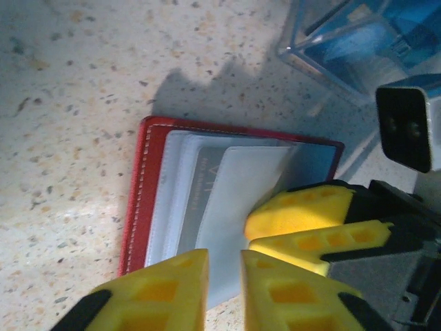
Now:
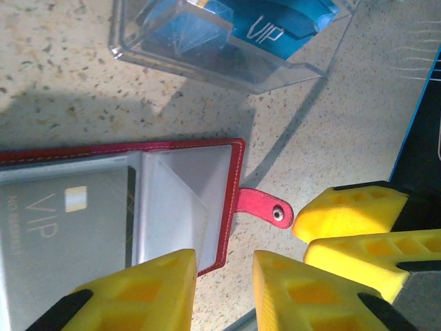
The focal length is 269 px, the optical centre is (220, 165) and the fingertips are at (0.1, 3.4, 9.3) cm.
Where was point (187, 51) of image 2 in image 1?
[331, 59]
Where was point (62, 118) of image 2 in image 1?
[235, 101]
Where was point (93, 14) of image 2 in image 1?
[273, 22]
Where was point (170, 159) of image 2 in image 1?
[296, 150]
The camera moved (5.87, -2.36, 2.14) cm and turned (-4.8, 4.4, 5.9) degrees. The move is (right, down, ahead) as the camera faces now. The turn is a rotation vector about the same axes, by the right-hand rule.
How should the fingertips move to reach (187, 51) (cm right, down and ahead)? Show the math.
Match in image 1: (331, 59)
Lens distortion: small
Without the rotation = (331, 59) rotated by (4.8, -4.4, -5.9) degrees = (299, 25)
Disparity in x = 299 - 187 = 112 px
Pixels from centre = 299 - 220 = 79 px
Depth = (focal length * move right - pixels from centre * move ahead) / disparity = (269 * 5.87 - 79 * 2.14) / 112 = (1579.03 - 169.06) / 112 = 1409.97 / 112 = 12.6 cm
Right of the camera = (x - centre x) * depth / focal length = (187 - 220) * 12.6 / 269 = -1.5 cm
Down from the camera = (y - centre y) * depth / focal length = (51 - 165) * 12.6 / 269 = -5.3 cm
Offset = (right, down, depth) - fingertips = (-1.5, -5.3, 12.6) - (0.1, 3.4, 9.3) = (-1.6, -8.7, 3.3) cm
Between the fingers? no
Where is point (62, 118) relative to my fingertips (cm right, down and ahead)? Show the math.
Match in image 1: (235, 101)
Lens distortion: small
Without the rotation = (235, 101) rotated by (4.8, -4.4, -5.9) degrees = (206, 77)
Disparity in x = 206 - 62 = 144 px
Pixels from centre = 206 - 220 = -14 px
Depth = (focal length * move right - pixels from centre * move ahead) / disparity = (269 * 5.87 - (-14) * 2.14) / 144 = (1579.03 - (-29.96)) / 144 = 1608.99 / 144 = 11.2 cm
Right of the camera = (x - centre x) * depth / focal length = (62 - 220) * 11.2 / 269 = -6.6 cm
Down from the camera = (y - centre y) * depth / focal length = (118 - 165) * 11.2 / 269 = -2.0 cm
Offset = (right, down, depth) - fingertips = (-6.6, -2.0, 11.2) - (0.1, 3.4, 9.3) = (-6.7, -5.4, 1.9) cm
Between the fingers? no
